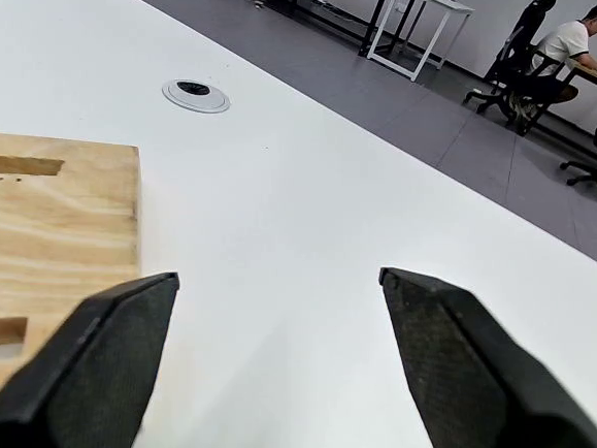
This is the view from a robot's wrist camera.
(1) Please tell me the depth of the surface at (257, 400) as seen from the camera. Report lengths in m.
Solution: approximately 0.137 m
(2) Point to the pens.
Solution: The camera can't see the pens from here.
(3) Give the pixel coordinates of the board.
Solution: (46, 208)
